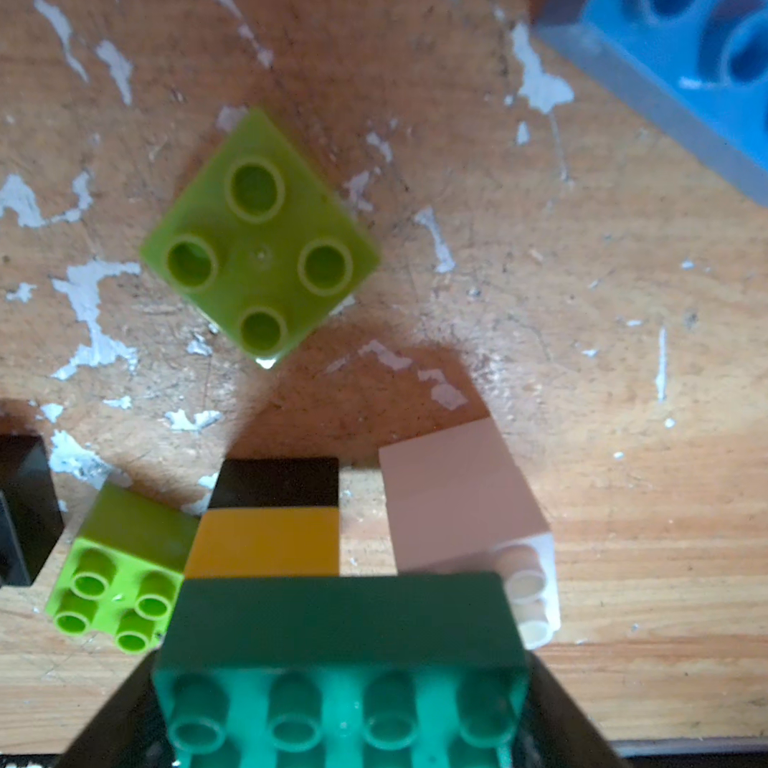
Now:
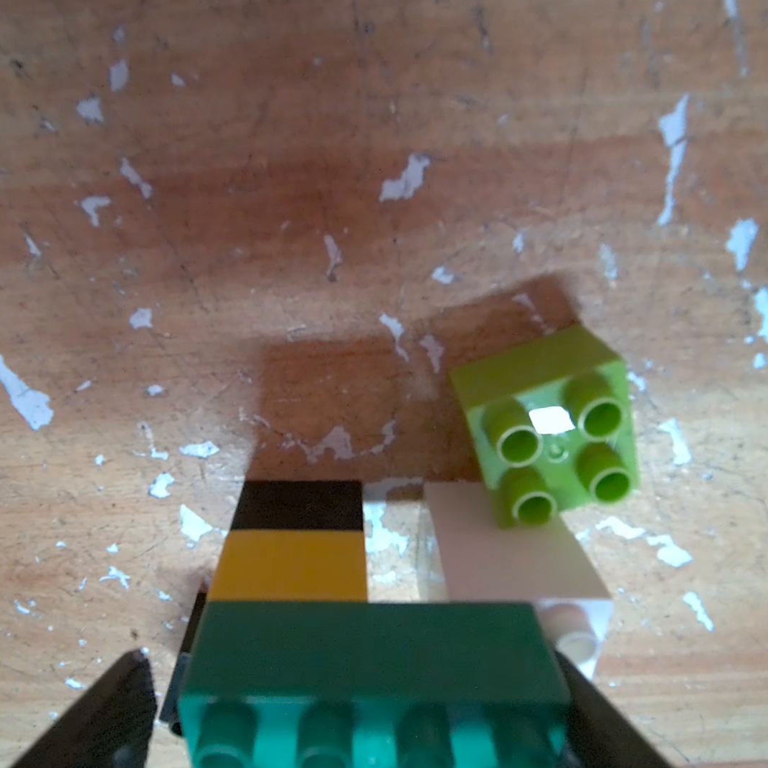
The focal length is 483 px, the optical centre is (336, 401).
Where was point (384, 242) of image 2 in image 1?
out of view
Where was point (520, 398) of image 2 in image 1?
moved
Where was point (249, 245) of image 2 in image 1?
out of view
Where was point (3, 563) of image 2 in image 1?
out of view
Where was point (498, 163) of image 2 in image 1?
out of view
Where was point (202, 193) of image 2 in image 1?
out of view
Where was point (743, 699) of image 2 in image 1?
hidden
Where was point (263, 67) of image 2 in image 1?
out of view
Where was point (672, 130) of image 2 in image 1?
out of view
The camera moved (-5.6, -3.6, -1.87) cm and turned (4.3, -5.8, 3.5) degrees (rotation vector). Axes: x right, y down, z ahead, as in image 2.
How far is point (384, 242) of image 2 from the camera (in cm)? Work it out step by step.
In image 1: out of view, so can't triangulate
Depth ≈ 10.2 cm
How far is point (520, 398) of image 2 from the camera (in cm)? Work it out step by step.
In image 1: it moved, so can't triangulate
Depth ≈ 9.8 cm
